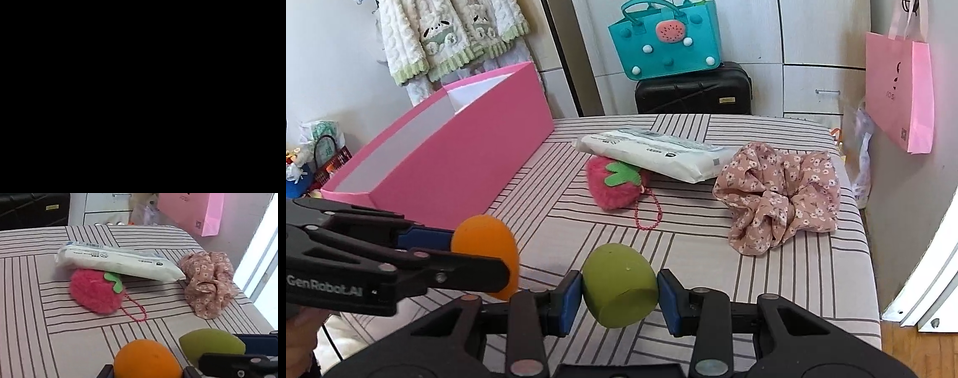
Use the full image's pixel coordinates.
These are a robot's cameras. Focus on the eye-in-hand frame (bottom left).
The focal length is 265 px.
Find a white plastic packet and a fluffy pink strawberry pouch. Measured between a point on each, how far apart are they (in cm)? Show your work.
White plastic packet: pixel (117, 263), depth ≈ 25.8 cm
Fluffy pink strawberry pouch: pixel (95, 292), depth ≈ 25.0 cm
Offset in the image plane ≈ 3.5 cm
Depth offset = 25.8 − 25.0 = 0.8 cm
Distance = √(offset in the image plane² + depth offset²) = √(3.5² + 0.8²) = 3.6 cm
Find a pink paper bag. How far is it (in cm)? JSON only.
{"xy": [192, 193], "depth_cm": 85.6}
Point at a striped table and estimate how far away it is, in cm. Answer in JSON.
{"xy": [10, 304], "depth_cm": 24.7}
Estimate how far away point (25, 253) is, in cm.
30.9
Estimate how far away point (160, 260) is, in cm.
28.4
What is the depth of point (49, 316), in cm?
25.0
